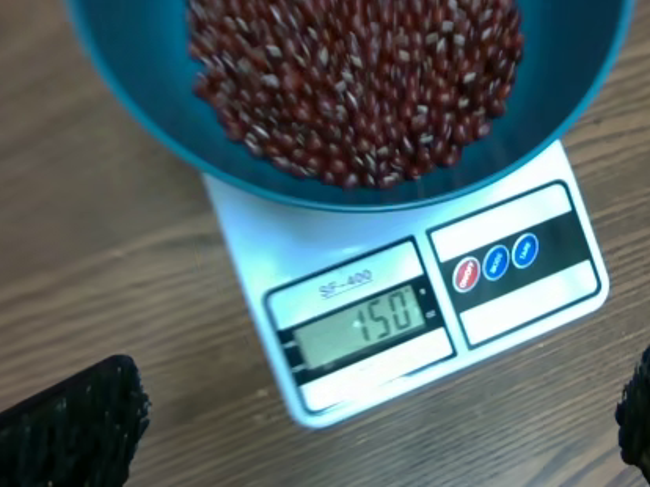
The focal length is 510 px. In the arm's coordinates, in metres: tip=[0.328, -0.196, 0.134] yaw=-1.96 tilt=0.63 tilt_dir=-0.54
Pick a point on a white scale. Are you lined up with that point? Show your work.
White scale: pixel (394, 296)
Where the gripper would land, going straight down: (359, 334)
Error right in the picture ≈ 0.014 m
Error up in the picture ≈ 0.016 m
Picture right, in the arm's axes = (cos(yaw), sin(yaw)) = (cos(-1.96), sin(-1.96)) = (-0.379, -0.925)
Picture up, in the arm's axes = (-sin(yaw), cos(yaw)) = (0.925, -0.379)
Move = error right * picture right + error up * picture up = 0.014 * (-0.379, -0.925) + 0.016 * (0.925, -0.379) = (0.009, -0.019) m
Target = tip + move = (0.328, -0.196) + (0.009, -0.019) = (0.337, -0.215) m
Length of the move = sqrt(0.009^2 + (-0.019)^2) = 0.021 m
Lined up (within 0.02 m)? 0.021 >= 0.02, so no
